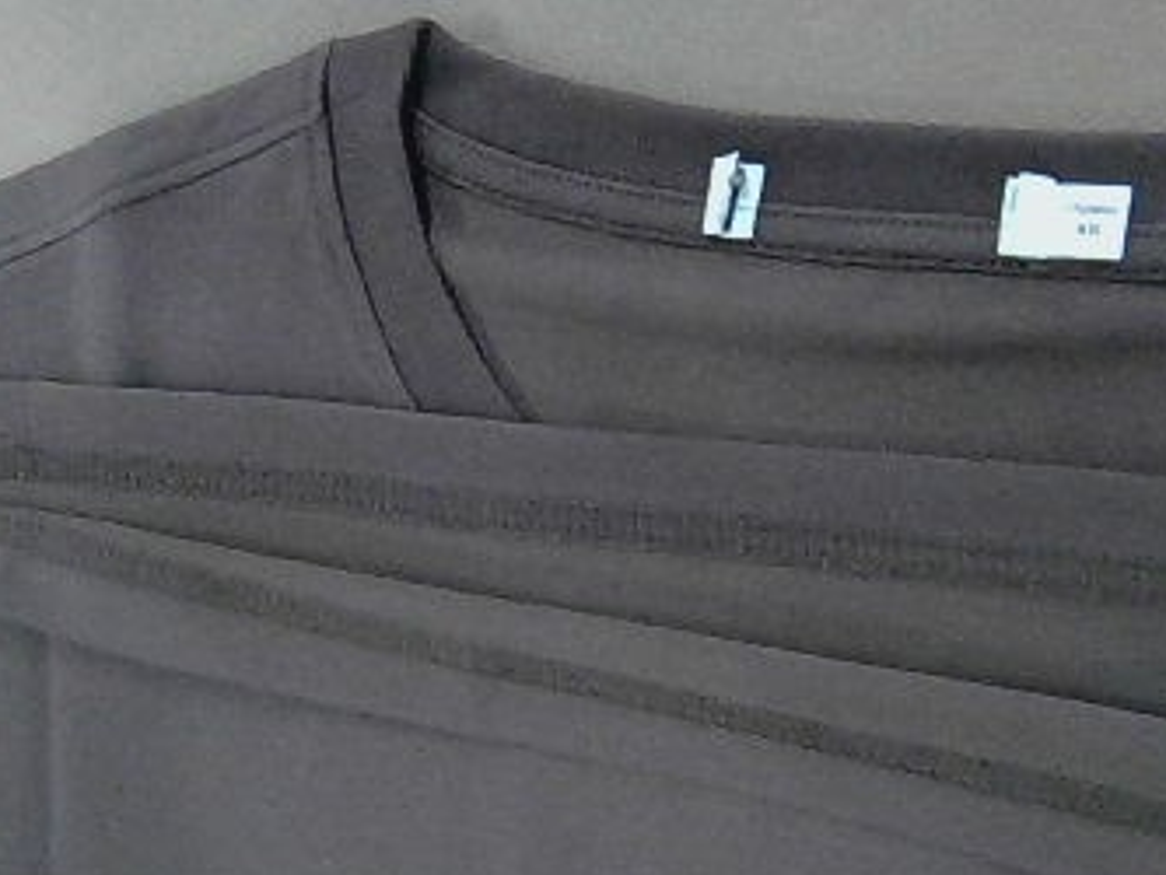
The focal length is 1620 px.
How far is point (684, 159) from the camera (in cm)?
28.1
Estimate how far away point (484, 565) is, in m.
0.306
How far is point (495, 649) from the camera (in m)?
0.307
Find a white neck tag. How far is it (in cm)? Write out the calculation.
Location: (1080, 222)
Edge pixels: (1004, 212), (1126, 225)
Apparent span = √((1126 - 1004)² + (225 - 212)²) = 123 px
Physical span ≈ 1.9 cm
Distance from the camera = focal length × physical span / apparent span = 1620 × 1.9 / 123 = 25.0 cm
